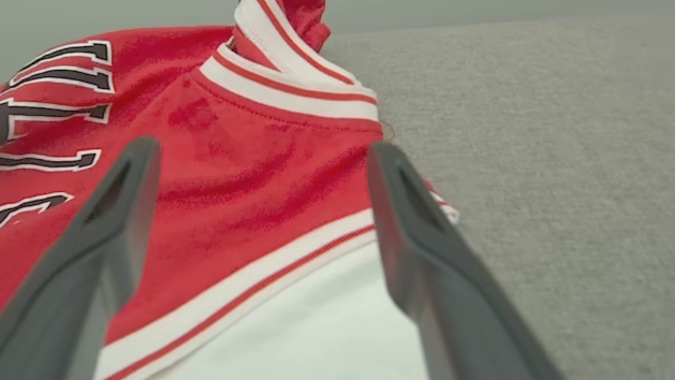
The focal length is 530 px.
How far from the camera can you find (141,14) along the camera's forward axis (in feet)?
2.039

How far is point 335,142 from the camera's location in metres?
0.219

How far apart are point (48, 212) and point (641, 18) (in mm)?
363

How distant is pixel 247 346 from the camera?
166mm

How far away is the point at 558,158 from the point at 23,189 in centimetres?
22.8

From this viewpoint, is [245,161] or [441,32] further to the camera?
[441,32]

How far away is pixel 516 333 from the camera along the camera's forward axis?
0.073 meters

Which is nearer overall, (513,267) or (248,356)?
(248,356)

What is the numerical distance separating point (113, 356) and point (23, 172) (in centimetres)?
10.7

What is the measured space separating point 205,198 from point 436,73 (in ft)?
0.525

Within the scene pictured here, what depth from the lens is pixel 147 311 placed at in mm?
170

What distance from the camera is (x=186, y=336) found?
166 mm

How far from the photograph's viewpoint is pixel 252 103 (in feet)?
0.724

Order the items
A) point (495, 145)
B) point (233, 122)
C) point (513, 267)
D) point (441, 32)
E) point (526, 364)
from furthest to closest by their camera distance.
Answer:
point (441, 32)
point (495, 145)
point (233, 122)
point (513, 267)
point (526, 364)

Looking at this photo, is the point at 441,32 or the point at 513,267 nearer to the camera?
the point at 513,267

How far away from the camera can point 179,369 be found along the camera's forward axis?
0.159 m

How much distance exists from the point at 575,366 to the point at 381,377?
0.183 ft

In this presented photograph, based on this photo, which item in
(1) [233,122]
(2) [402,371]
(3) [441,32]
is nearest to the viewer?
(2) [402,371]

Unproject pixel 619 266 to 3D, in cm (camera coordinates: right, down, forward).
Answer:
(9.3, 2.5, 19.1)

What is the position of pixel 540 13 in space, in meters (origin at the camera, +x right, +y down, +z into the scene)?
(0.233, -0.205, 0.621)

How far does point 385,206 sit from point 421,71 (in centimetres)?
22.4

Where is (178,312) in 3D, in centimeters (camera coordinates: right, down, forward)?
(-5.2, 4.0, 17.1)

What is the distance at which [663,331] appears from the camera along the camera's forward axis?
174 millimetres
